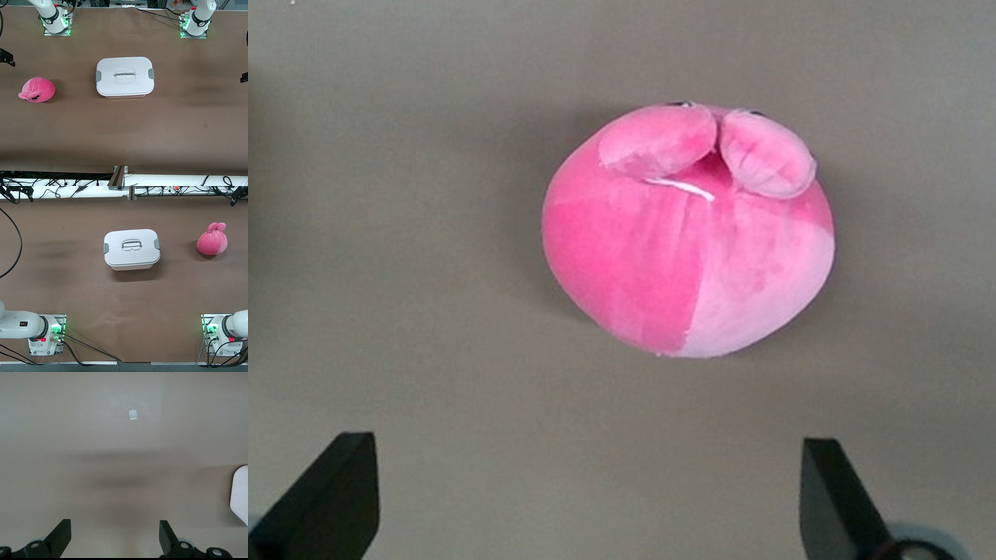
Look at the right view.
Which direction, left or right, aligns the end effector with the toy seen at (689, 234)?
Right
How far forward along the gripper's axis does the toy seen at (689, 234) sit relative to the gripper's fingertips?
Roughly 23.7 cm
